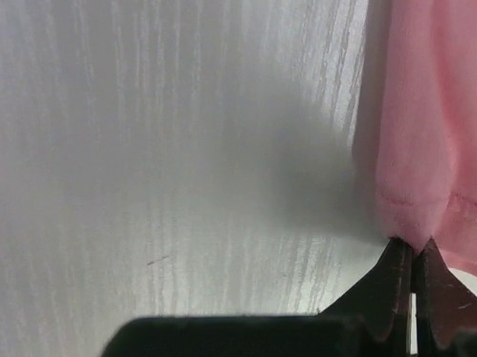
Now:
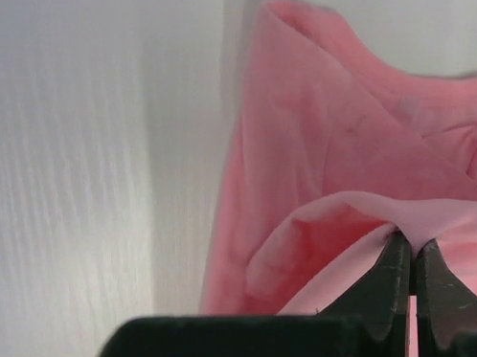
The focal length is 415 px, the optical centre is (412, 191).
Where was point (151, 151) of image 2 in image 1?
out of view
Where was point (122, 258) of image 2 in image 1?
out of view
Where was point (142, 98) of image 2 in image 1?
out of view
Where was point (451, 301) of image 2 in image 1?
on the gripper
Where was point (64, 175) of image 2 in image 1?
out of view
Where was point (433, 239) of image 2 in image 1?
moved
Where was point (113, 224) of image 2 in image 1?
out of view
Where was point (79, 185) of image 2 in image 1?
out of view
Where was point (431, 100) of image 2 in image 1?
out of view
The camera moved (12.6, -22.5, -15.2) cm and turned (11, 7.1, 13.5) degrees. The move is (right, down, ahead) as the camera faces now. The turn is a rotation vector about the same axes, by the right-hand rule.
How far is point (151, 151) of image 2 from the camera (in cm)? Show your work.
Match in image 1: out of view, so can't triangulate
Depth ~ 20.1 cm
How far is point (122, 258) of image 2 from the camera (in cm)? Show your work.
Match in image 1: out of view, so can't triangulate
Depth ~ 20.5 cm
